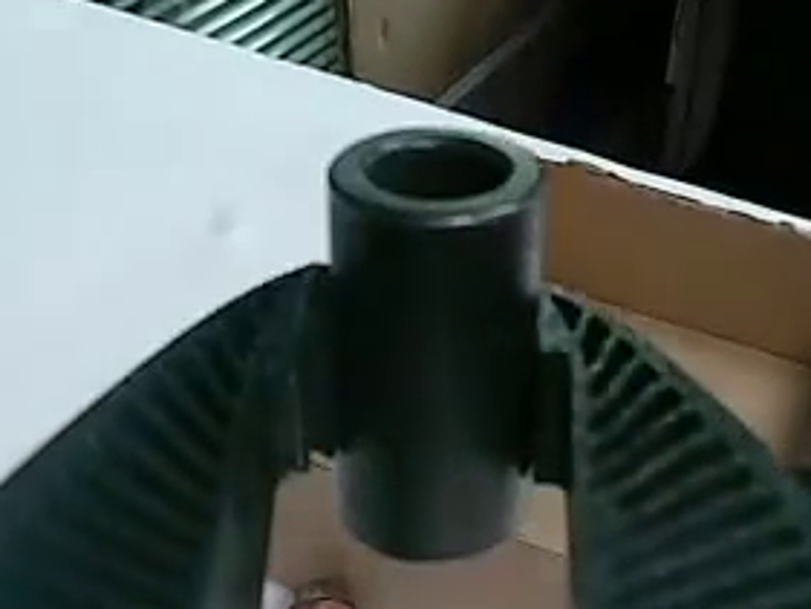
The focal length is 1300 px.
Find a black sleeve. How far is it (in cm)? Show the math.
Position in the image: (434, 443)
Endpoints: (423, 127), (456, 559)
Size in pixels = sqrt((456 - 423)^2 + (559 - 127)^2) = 433 px
Actual size ≈ 4.6 cm
Distance from the camera = focal length * actual size / size in pixels = 1300 * 4.6 / 433 = 13.8 cm
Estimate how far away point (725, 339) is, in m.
0.442
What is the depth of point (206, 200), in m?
0.505
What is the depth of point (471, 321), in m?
0.128
